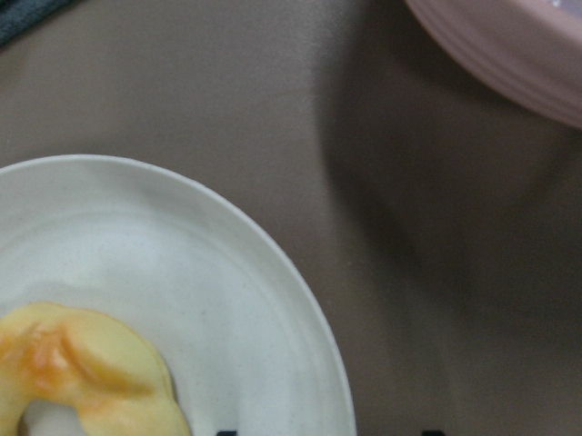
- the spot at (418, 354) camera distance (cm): 16.2
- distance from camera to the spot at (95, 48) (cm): 18.5
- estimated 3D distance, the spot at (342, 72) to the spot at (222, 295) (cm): 10.3
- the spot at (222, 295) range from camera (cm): 16.8
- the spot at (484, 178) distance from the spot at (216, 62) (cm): 11.9
